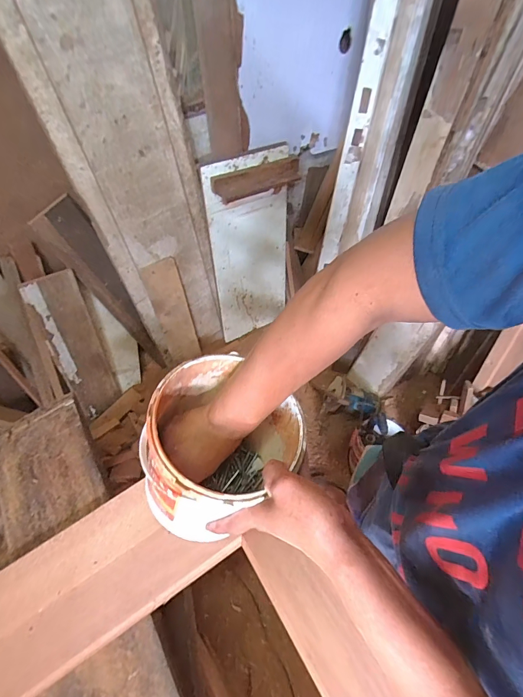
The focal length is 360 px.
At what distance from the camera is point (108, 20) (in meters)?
0.90

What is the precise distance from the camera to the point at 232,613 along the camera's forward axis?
1.20 m

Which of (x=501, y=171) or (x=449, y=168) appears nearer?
(x=501, y=171)

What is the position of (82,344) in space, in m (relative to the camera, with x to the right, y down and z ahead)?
(-0.721, -0.015, 1.437)

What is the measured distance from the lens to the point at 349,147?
133.2 centimetres

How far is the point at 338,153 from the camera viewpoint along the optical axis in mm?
1630

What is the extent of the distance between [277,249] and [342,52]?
81.3 cm

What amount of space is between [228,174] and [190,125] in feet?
0.73

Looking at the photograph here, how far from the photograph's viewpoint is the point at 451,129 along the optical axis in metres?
1.07

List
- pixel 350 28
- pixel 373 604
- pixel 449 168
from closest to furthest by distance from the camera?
pixel 373 604, pixel 449 168, pixel 350 28

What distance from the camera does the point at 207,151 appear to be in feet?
4.64

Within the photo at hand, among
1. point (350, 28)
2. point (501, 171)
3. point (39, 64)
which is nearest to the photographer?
point (501, 171)

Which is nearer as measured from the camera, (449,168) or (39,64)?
(39,64)

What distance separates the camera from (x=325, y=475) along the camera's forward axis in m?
1.42

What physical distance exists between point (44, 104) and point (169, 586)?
114.9 centimetres

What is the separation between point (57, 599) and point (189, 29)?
1451mm

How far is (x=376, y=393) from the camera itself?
5.215ft

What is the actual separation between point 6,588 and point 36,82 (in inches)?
43.85

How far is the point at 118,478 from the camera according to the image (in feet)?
4.44

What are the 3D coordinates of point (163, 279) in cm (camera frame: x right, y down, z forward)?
(-39.7, -27.9, 145.0)

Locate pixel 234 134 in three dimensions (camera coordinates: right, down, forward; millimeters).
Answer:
(-106, -848, 1415)

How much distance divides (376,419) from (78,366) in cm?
120.5

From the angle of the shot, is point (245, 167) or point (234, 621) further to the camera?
point (245, 167)
